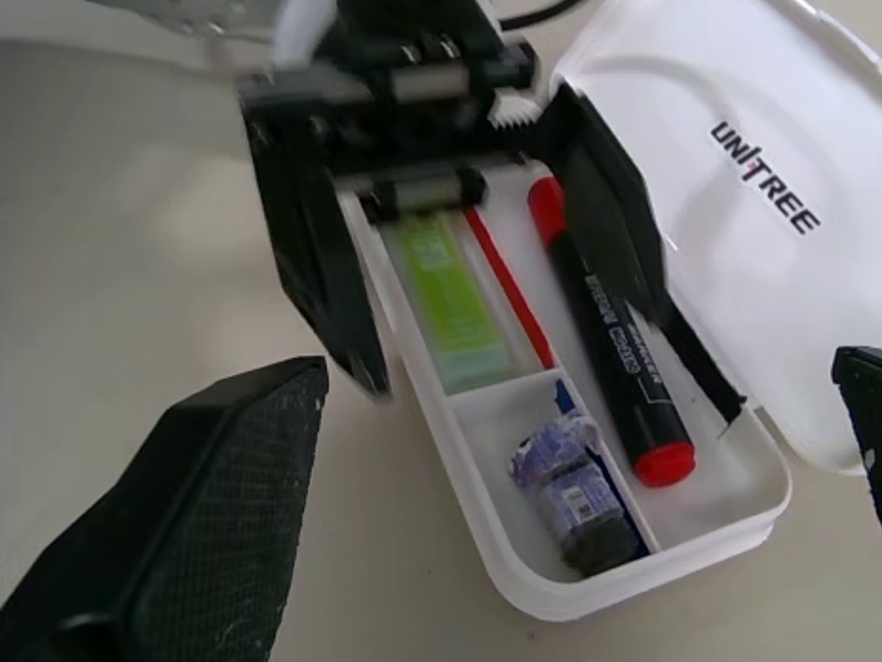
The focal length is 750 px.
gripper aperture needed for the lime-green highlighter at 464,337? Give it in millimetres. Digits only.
19
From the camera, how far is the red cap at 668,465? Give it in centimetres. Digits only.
18.7
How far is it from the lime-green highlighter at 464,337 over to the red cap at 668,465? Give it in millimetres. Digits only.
61
